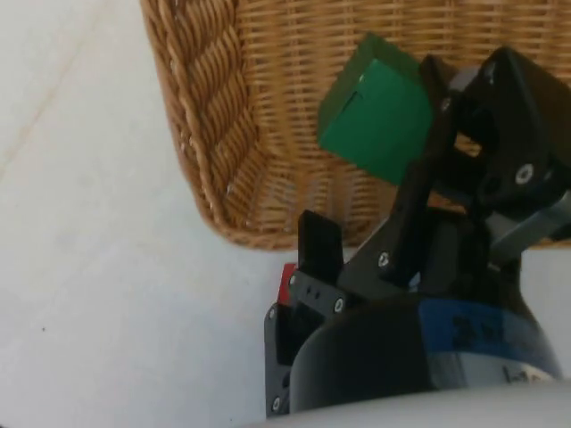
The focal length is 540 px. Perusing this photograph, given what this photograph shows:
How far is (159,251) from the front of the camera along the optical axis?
1.324ft

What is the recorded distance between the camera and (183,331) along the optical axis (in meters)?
0.45

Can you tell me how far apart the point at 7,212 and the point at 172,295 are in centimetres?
13.4

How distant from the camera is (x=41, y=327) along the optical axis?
46.2 cm

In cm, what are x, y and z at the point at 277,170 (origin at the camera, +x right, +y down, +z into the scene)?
(-0.6, -3.3, 33.7)

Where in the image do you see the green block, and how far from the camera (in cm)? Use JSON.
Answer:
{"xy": [375, 120], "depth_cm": 25.9}

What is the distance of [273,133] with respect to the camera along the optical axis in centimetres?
32.7

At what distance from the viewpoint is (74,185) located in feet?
1.25

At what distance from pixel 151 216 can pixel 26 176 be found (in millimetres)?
89

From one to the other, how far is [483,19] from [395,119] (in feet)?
0.25

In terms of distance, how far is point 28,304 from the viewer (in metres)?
0.45

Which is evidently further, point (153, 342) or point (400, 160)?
point (153, 342)

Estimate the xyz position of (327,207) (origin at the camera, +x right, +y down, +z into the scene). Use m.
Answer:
(0.024, -0.010, 0.323)

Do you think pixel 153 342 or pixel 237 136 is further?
pixel 153 342

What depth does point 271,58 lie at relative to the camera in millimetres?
302

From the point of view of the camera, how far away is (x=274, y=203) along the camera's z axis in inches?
12.89

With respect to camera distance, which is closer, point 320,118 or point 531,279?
point 320,118

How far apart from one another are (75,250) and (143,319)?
7.9cm
